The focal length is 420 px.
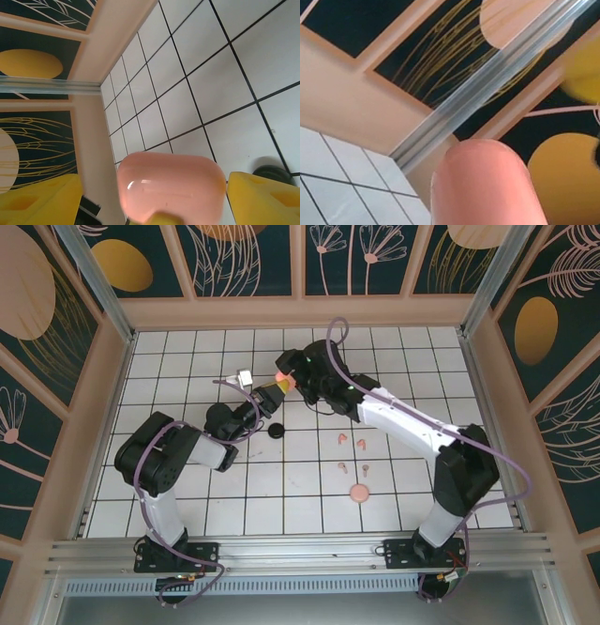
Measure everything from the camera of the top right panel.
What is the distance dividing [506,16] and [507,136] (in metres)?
0.219

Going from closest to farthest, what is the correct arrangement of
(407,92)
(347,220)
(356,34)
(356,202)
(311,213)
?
(311,213) < (347,220) < (356,202) < (356,34) < (407,92)

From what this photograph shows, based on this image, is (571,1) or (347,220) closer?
(347,220)

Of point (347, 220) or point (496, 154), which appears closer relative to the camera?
point (496, 154)

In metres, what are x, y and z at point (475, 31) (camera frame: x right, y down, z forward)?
(0.045, -0.136, 0.727)

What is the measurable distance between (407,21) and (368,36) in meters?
0.062

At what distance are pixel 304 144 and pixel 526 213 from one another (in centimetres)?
52.5

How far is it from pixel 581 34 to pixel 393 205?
470mm

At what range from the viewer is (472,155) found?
8.3cm

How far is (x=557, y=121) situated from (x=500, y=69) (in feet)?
0.494

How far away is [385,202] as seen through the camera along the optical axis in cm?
61.8

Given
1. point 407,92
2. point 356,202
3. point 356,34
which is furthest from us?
point 407,92

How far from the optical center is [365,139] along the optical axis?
0.752 metres

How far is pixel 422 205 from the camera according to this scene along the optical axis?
28.64 inches

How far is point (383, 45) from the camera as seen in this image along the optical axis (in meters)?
0.624

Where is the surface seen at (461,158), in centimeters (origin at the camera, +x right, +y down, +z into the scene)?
(0.2, 0.9, 8.3)

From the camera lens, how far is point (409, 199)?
0.696 meters

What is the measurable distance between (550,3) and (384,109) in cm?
36.6

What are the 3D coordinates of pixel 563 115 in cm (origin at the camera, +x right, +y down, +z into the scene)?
(20.9, 0.5, 76.5)

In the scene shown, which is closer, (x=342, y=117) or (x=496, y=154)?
(x=496, y=154)

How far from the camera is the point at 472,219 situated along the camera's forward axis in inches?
2.79

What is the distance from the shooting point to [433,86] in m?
0.772

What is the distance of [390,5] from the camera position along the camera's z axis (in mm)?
580
